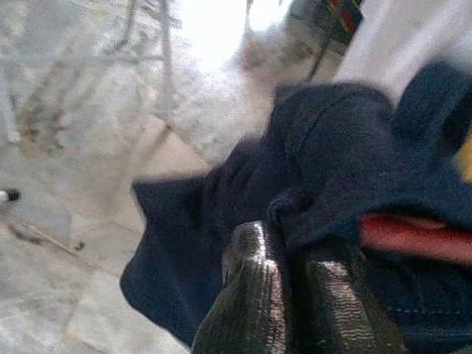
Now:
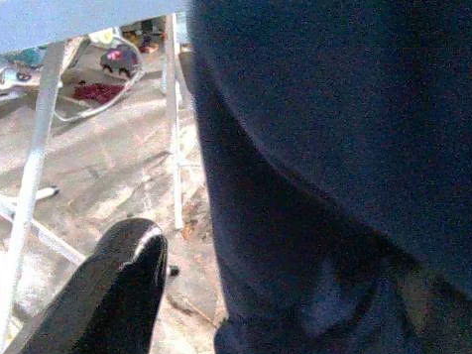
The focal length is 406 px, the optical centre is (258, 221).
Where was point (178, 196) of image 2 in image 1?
[7, 100]
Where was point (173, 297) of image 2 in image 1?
[16, 226]
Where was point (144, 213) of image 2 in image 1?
out of view
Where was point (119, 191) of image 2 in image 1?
out of view
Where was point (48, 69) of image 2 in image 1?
out of view
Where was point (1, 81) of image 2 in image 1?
out of view
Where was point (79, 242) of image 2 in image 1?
out of view
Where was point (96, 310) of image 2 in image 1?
on the gripper
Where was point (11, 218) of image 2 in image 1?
out of view
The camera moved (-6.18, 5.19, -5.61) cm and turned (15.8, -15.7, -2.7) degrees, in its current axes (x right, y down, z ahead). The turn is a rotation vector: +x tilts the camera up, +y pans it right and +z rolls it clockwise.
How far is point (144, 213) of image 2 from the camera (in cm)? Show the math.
Same point in image 1: out of view, so can't triangulate
Depth ≈ 108.8 cm
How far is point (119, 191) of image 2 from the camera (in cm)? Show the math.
Same point in image 1: out of view, so can't triangulate
Depth ≈ 113.5 cm
